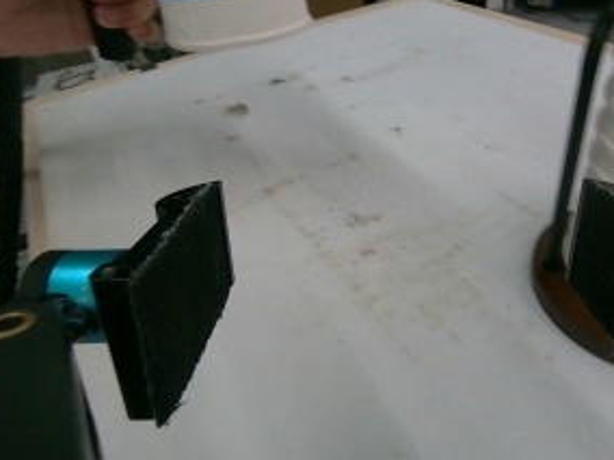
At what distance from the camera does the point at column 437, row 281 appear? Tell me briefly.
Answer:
0.240 m, roughly.
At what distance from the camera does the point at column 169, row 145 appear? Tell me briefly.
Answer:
0.411 m, roughly.
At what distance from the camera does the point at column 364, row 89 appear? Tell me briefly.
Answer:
0.439 m, roughly.
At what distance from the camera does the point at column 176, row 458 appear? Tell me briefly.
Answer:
0.193 m, roughly.
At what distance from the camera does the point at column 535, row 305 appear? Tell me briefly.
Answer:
0.216 m, roughly.
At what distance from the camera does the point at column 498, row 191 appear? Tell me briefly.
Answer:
0.290 m, roughly.
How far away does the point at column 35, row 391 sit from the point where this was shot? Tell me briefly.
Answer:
Depth: 0.058 m.
